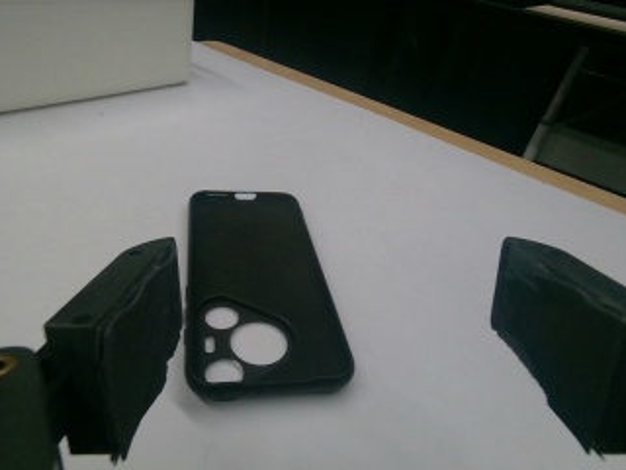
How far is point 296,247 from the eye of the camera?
277mm

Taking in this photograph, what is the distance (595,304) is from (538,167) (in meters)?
0.497

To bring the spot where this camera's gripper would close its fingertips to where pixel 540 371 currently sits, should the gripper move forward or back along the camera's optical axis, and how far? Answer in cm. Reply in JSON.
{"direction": "back", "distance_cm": 2.8}

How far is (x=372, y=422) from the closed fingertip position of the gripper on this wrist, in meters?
0.113

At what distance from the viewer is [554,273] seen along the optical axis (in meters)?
0.082

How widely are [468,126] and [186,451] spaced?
6.049 feet

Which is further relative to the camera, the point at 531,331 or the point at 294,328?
the point at 294,328

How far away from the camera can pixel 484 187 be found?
405mm

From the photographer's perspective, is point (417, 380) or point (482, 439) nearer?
point (482, 439)

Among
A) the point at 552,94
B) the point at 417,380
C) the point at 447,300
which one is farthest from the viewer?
the point at 552,94

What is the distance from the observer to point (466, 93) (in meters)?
1.737

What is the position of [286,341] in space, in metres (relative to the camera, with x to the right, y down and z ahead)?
(-0.014, 0.055, 0.219)

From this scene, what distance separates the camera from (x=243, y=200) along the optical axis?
1.016ft

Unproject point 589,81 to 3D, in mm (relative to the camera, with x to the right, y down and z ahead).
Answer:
(963, -536, 1505)

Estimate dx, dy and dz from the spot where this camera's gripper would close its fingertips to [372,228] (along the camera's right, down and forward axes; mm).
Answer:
(39, -12, 205)

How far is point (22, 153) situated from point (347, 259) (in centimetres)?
26.1

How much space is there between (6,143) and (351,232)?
0.278m

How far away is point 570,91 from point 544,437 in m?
1.638

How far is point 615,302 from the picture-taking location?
0.071 meters

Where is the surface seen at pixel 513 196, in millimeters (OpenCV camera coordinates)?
(184, -35, 397)

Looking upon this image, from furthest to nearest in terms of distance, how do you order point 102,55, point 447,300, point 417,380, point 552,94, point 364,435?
point 552,94 → point 102,55 → point 447,300 → point 417,380 → point 364,435

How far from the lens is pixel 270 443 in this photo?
0.579 feet

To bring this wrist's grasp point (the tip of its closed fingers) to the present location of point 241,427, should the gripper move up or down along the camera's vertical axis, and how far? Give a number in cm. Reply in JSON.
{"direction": "down", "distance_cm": 7.5}

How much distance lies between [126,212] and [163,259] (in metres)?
0.219

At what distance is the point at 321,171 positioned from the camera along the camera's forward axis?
0.376 meters

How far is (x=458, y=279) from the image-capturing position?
286mm
